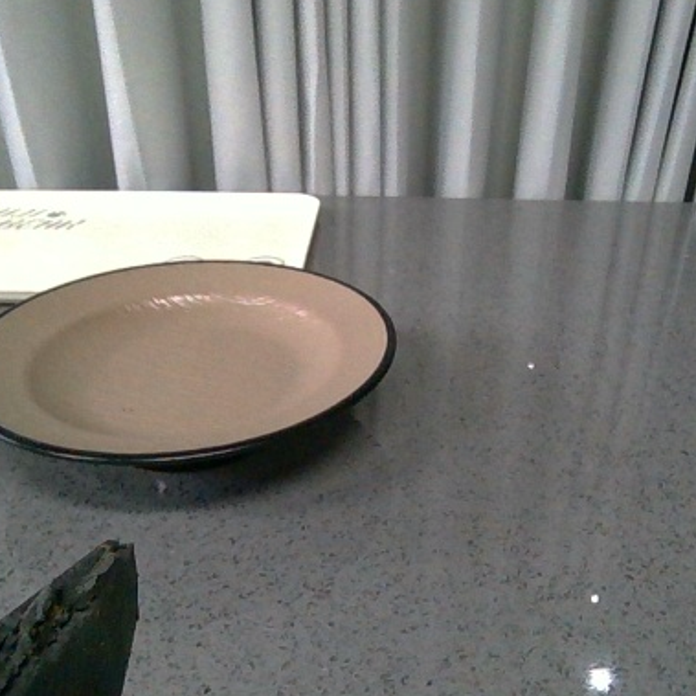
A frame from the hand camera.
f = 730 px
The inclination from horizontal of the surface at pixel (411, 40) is 88 deg.
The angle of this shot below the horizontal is 27 deg.
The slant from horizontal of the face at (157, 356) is 6 deg.
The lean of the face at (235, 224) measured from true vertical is 89 deg.
